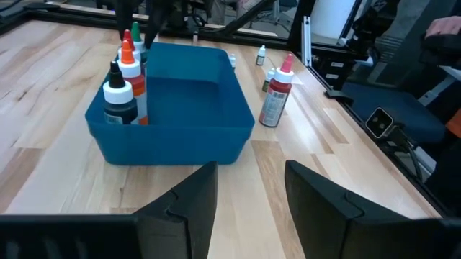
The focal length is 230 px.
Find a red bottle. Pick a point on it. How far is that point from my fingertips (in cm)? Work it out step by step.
Where the fingertips would meet: at (253, 172), depth ~ 11.0 cm
Red bottle: at (279, 89), depth ~ 35.6 cm
Ahead = object depth - fingertip depth = 35.6 - 11.0 = 24.6 cm
Right of the fingertips ~ 6.2 cm
Down from the fingertips ~ -8.4 cm
Total distance = sqrt(ahead**2 + right**2 + down**2) = sqrt(24.6**2 + 6.2**2 + (-8.4)**2) = 26.7 cm
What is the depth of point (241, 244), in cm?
23.3
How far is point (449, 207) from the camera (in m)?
0.33
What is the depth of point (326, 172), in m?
0.34
